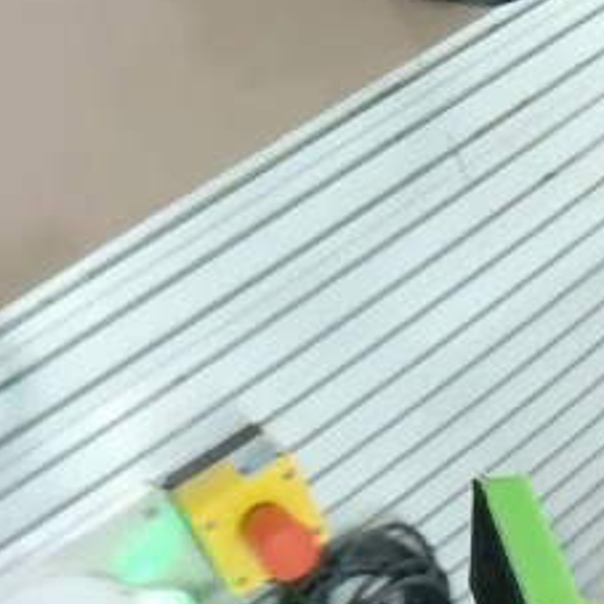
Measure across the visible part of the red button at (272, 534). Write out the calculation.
Real span ~ 5.2 cm
Endpoints: (250, 512), (310, 573)
Span in the image = sqrt((310 - 250)**2 + (573 - 512)**2) = 86 px
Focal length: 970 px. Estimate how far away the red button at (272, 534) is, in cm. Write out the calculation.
Distance = focal length * real span / span in the image = 970 * 5.2 / 86 = 58.7 cm
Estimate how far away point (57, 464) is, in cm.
59.4
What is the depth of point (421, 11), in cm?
46.9
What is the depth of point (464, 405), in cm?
69.6
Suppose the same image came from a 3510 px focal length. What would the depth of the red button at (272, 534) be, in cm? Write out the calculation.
Distance = focal length * real span / span in the image = 3510 * 5.2 / 86 = 212.2 cm
